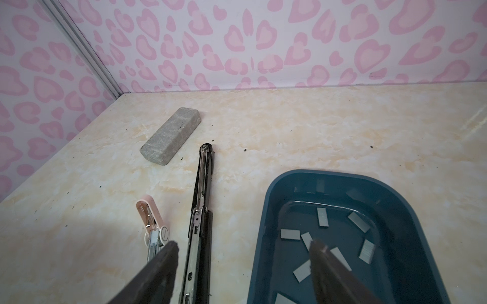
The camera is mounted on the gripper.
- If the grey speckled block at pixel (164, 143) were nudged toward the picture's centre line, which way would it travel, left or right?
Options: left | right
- right
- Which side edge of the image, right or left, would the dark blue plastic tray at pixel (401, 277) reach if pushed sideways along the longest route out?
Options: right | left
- left
